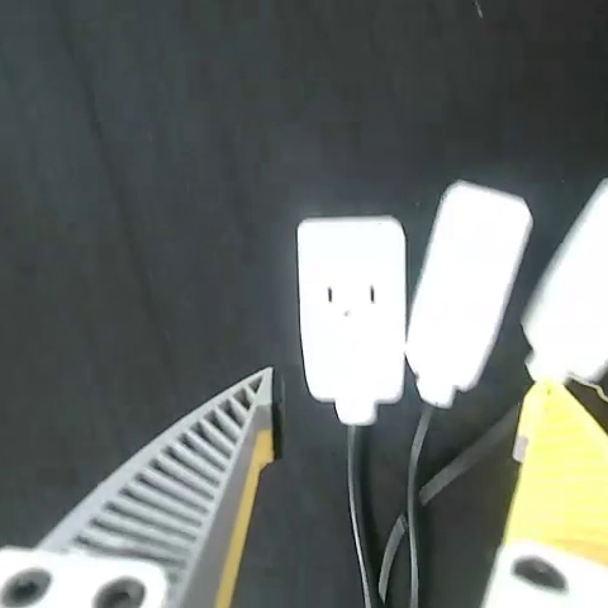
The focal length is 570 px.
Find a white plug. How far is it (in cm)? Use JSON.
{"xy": [350, 256], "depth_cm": 15.9}
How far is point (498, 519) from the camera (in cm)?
17.8
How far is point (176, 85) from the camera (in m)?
0.187
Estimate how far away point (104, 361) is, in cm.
19.7
